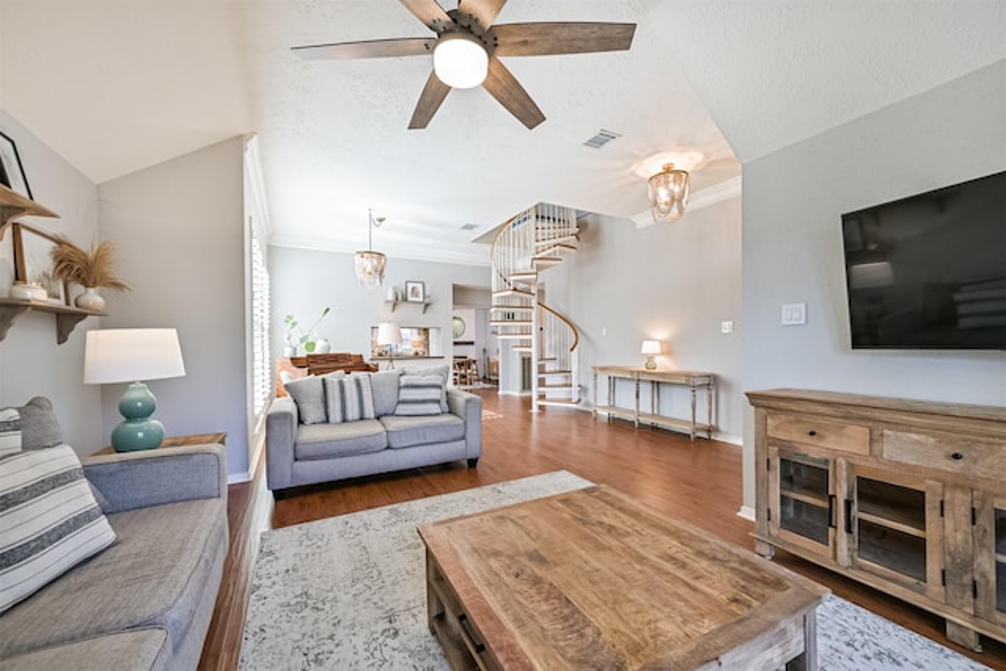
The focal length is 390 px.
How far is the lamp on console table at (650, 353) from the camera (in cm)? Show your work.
Edges: (651, 339), (651, 370)
Actual span ≈ 38.8 cm
Span in pixels = 370 - 339 = 31 px
Depth = focal length * actual span / span in pixels = 390 * 38.8 / 31 = 488.1 cm
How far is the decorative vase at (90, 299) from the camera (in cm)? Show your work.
Edges: (74, 300), (105, 300)
Actual span ≈ 17.4 cm
Span in pixels = 105 - 74 = 31 px
Depth = focal length * actual span / span in pixels = 390 * 17.4 / 31 = 218.9 cm
